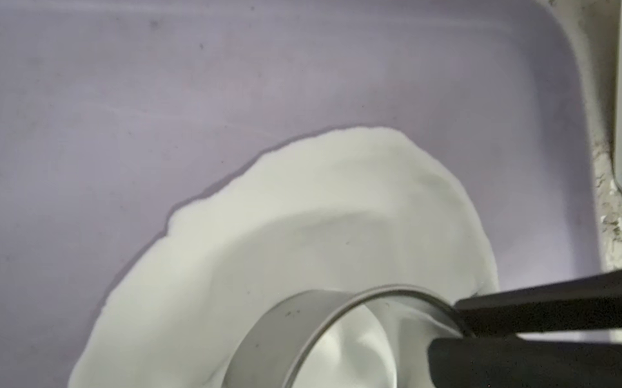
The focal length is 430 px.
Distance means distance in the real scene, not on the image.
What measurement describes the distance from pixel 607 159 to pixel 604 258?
54mm

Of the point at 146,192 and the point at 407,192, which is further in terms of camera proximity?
the point at 407,192

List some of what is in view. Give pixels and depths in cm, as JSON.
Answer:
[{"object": "dough", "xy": [282, 246], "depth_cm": 13.8}]

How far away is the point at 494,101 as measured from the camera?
0.652 ft

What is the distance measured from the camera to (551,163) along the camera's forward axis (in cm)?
21.3

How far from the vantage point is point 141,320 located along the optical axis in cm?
11.3

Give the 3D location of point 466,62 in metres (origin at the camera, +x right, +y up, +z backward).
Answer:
(0.062, 0.048, -0.193)

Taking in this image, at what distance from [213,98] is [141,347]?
7.2 cm

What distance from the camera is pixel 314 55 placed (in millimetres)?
155

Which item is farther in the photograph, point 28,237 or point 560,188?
point 560,188

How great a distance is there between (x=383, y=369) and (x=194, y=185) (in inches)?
3.29

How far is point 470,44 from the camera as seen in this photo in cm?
19.6

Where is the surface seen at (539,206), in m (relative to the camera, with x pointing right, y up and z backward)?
(0.101, -0.007, -0.206)

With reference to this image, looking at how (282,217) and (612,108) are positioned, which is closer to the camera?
(282,217)

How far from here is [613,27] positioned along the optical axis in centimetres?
25.5

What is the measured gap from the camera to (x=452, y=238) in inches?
6.94

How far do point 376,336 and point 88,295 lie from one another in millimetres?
90

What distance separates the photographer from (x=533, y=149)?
0.208 meters
